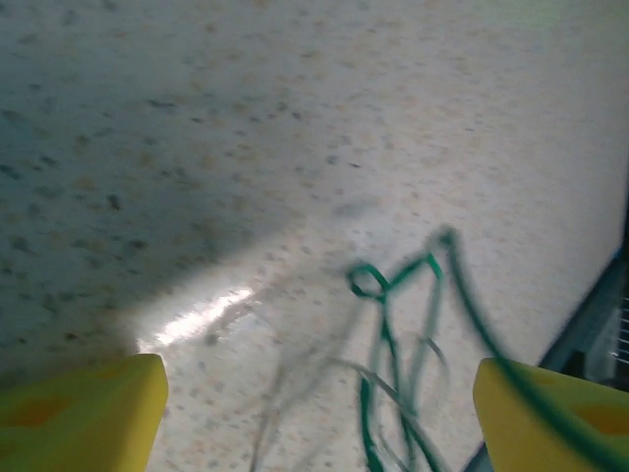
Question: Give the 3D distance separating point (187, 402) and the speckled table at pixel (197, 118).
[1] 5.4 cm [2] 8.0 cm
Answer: 2

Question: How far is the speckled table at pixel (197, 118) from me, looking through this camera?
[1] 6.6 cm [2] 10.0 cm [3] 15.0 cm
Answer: 2

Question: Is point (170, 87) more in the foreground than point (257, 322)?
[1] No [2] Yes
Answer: 2

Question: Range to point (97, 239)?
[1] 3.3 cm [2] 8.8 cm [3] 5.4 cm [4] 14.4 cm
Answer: 2

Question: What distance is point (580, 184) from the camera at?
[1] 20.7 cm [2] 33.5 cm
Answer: 2

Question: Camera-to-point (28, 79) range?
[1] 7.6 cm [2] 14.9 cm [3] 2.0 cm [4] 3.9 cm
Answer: 1

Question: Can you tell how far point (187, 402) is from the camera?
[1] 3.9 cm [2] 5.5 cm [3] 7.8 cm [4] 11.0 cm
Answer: 4

